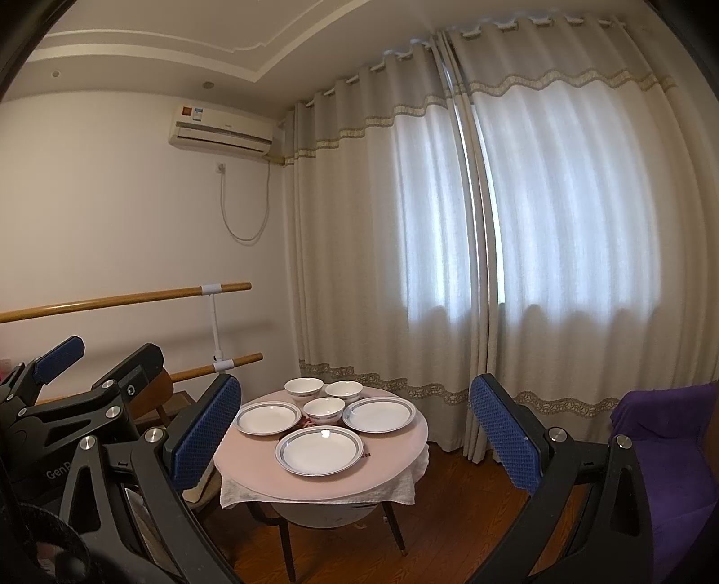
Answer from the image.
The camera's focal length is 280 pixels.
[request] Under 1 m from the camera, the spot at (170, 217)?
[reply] no
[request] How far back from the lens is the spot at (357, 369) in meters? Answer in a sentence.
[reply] The depth is 1.79 m.
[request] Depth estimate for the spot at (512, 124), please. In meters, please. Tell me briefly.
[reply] Close to 1.10 m.
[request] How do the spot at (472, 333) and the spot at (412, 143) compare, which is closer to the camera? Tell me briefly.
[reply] The spot at (472, 333).
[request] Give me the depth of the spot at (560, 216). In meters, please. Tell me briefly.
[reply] Roughly 1.03 m.
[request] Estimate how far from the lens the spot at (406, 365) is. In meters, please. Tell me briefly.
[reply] 1.59 m, roughly.
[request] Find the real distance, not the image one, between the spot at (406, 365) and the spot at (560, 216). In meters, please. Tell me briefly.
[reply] Estimated: 1.19 m.
